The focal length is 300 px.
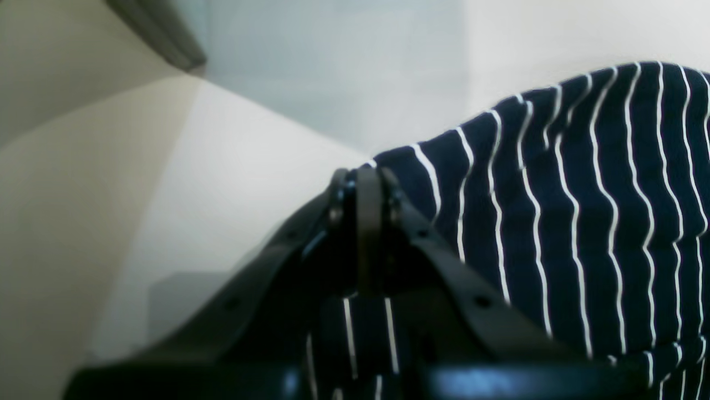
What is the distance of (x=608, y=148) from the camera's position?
188 mm

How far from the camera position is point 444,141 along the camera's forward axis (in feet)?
0.547

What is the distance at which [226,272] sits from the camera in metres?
0.177

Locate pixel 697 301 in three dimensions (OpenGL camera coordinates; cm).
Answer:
(22.6, -6.6, -19.7)

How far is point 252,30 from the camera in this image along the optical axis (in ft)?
0.589

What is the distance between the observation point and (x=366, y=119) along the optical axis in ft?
0.591

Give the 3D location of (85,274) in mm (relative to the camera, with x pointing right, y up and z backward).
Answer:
(-162, -42, -175)

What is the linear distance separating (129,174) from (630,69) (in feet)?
1.015

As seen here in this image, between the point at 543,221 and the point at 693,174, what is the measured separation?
0.115 m

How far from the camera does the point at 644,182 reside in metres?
0.189

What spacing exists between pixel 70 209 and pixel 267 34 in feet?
0.510

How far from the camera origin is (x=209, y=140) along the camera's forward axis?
0.582ft

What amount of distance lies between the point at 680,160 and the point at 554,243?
104mm

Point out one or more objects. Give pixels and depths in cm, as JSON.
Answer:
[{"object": "white table", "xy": [233, 184], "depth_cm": 17.8}, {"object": "t-shirt", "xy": [577, 222], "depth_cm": 18.3}]

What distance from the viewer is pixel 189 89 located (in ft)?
0.583
